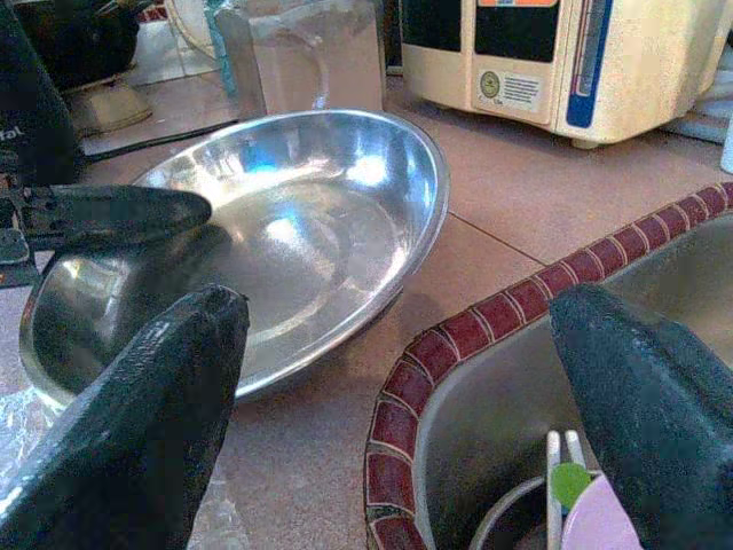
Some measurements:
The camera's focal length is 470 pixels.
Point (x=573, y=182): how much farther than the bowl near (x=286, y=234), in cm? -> By about 5.9 centimetres.
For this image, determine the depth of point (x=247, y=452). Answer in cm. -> It's roughly 15.7 centimetres from the lens.
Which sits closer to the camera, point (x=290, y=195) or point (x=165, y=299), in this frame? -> Point (x=165, y=299) is closer.
